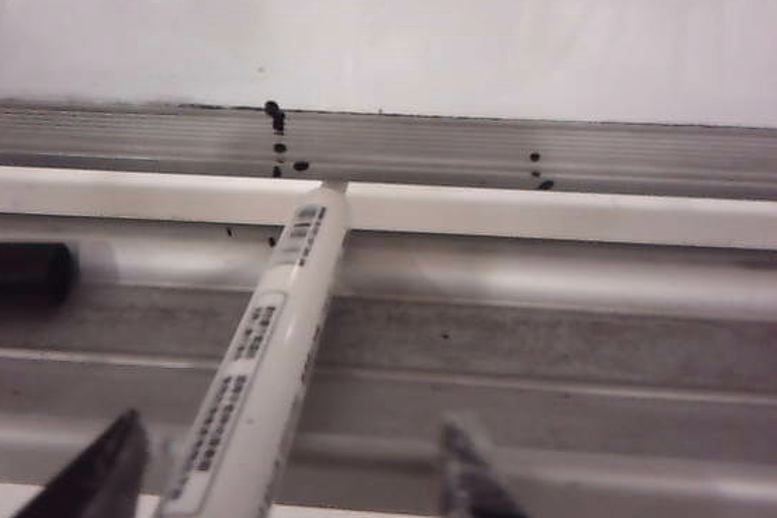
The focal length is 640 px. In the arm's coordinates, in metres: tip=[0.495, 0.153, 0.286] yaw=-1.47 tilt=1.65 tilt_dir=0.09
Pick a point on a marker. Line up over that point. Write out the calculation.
Marker: at (266, 365)
Where the gripper would land: (288, 428)
Offset right in the image ≈ -0.004 m
Offset up in the image ≈ 0.008 m
Image right, in the arm's axes = (cos(yaw), sin(yaw)) = (cos(-1.47), sin(-1.47)) = (0.101, -0.995)
Image up, in the arm's axes = (-sin(yaw), cos(yaw)) = (0.995, 0.101)
Move = offset right × image right + offset up × image up = -0.004 × (0.101, -0.995) + 0.008 × (0.995, 0.101) = (0.008, 0.005) m
New position = tip + move = (0.495, 0.153) + (0.008, 0.005) = (0.503, 0.158) m
Distance to move = √(0.008² + 0.005²) = 0.009 m
Lined up before moving (within 0.02 m)? 0.009 < 0.02, so yes
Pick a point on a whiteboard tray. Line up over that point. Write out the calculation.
Whiteboard tray: at (565, 323)
Where the gripper would land: (288, 428)
Offset right in the image ≈ 0.056 m
Offset up in the image ≈ 0.048 m
Image right, in the arm's axes = (cos(yaw), sin(yaw)) = (cos(-1.47), sin(-1.47)) = (0.101, -0.995)
Image up, in the arm's axes = (-sin(yaw), cos(yaw)) = (0.995, 0.101)
Move = offset right × image right + offset up × image up = 0.056 × (0.101, -0.995) + 0.048 × (0.995, 0.101) = (0.053, -0.051) m
New position = tip + move = (0.495, 0.153) + (0.053, -0.051) = (0.548, 0.102) m
Distance to move = √(0.053² + (-0.051)²) = 0.074 m
Lined up before moving (within 0.02 m)? 0.074 ≥ 0.02, so no
